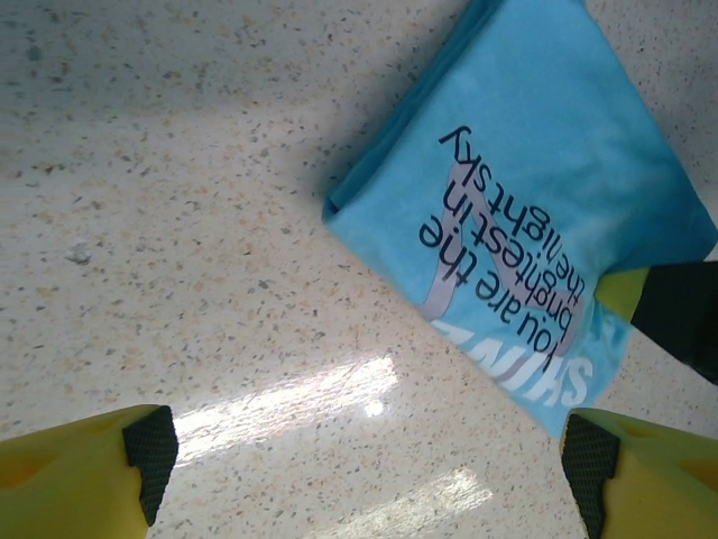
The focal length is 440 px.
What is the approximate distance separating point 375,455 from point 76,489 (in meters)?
0.20

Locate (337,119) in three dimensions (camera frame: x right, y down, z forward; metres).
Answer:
(-0.010, -0.069, 0.200)

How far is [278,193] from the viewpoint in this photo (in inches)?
7.67

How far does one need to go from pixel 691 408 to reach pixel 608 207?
246mm

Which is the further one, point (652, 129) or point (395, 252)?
point (652, 129)

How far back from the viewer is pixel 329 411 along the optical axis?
8.81 inches

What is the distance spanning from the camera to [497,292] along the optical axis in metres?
0.22

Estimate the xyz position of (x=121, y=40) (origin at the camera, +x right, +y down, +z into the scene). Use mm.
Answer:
(-88, -85, 161)

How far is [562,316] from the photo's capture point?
0.25 meters

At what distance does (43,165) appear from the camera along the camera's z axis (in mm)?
157

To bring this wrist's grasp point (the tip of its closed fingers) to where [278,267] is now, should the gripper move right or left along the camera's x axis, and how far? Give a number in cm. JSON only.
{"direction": "left", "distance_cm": 3.8}

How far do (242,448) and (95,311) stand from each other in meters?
0.09

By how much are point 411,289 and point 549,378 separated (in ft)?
0.39

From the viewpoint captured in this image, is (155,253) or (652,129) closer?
(155,253)

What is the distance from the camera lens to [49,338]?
0.17m

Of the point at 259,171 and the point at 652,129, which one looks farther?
the point at 652,129

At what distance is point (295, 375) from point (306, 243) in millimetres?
65

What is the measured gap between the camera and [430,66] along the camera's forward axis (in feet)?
0.69

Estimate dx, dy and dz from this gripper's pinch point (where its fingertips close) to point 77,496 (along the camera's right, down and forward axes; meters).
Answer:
(-0.043, 0.000, -0.029)

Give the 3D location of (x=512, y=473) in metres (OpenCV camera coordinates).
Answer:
(0.103, 0.137, 0.292)

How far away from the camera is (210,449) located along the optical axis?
20.0 centimetres

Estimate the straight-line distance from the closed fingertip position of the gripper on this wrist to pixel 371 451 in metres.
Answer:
0.16

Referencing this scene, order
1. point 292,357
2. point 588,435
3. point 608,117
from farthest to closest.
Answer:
point 608,117 → point 292,357 → point 588,435

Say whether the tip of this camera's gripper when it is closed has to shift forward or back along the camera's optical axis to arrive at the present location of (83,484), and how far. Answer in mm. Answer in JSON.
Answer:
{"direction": "back", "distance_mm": 28}

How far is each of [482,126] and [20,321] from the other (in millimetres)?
210

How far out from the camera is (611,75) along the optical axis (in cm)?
23.9

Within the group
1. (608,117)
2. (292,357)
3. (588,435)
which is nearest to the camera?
(588,435)
